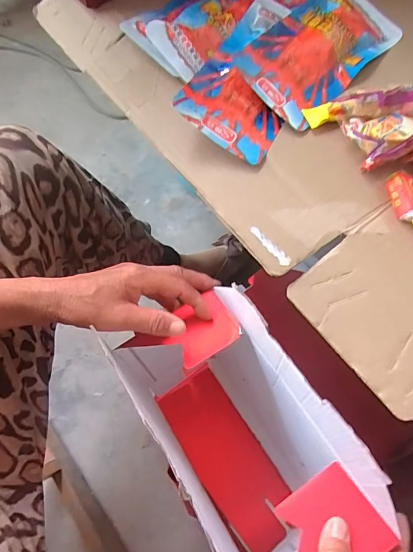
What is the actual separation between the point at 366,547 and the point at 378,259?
0.225 metres

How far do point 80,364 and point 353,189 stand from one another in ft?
1.944

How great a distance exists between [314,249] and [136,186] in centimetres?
68.1

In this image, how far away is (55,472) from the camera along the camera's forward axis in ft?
2.087

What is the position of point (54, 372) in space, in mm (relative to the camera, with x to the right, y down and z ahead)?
(-296, 187, 743)

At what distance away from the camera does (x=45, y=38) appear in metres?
1.062

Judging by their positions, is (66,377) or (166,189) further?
(166,189)

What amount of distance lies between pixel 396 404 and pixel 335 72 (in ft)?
1.076

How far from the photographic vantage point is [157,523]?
657mm

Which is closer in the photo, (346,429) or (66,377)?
(346,429)

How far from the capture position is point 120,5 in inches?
18.56

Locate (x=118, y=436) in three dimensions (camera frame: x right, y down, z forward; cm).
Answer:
(-16.1, 29.0, 70.0)

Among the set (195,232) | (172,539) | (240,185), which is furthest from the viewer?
(195,232)

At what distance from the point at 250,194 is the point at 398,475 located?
482mm

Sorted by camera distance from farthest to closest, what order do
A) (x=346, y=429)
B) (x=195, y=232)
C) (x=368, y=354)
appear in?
1. (x=195, y=232)
2. (x=368, y=354)
3. (x=346, y=429)

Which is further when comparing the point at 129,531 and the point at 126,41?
the point at 129,531

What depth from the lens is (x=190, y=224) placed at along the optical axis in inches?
34.26

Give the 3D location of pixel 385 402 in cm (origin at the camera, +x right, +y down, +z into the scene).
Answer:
(13.7, 9.7, 31.7)

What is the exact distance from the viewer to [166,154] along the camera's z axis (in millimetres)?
387

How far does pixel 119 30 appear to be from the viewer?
1.468 ft

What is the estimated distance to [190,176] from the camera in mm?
383

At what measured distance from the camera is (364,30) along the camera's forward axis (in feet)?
1.458

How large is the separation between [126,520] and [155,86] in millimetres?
665
